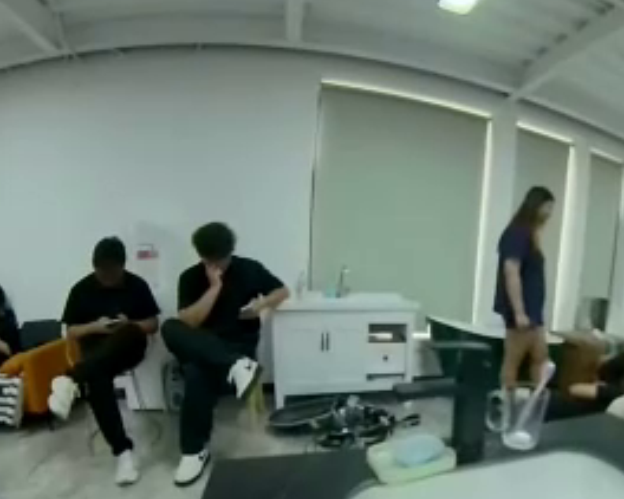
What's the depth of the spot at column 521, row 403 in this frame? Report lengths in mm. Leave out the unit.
453
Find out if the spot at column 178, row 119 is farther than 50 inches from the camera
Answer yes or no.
yes
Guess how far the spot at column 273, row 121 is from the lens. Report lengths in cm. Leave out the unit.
295.2
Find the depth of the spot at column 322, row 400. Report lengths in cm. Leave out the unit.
222.3
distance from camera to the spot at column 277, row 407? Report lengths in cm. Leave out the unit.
230.4
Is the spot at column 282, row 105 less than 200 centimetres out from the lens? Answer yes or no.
no
